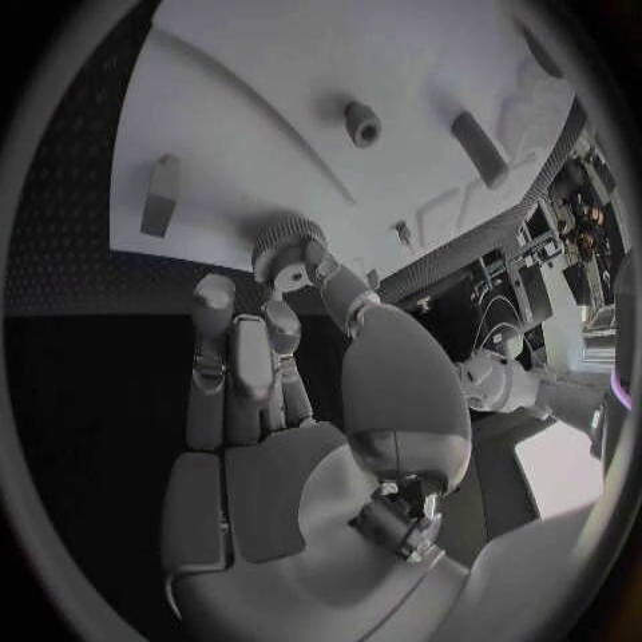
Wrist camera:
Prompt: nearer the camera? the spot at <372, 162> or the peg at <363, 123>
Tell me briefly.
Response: The peg at <363, 123>, by the look of it.

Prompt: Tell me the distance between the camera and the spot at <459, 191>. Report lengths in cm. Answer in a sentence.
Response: The camera is 14cm from the spot at <459, 191>.

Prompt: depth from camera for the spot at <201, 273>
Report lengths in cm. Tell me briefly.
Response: Depth: 15cm.

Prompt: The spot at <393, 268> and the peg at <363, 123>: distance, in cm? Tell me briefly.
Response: About 30cm, straight-line.

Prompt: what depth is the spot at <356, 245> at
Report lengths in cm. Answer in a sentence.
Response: The depth is 20cm.

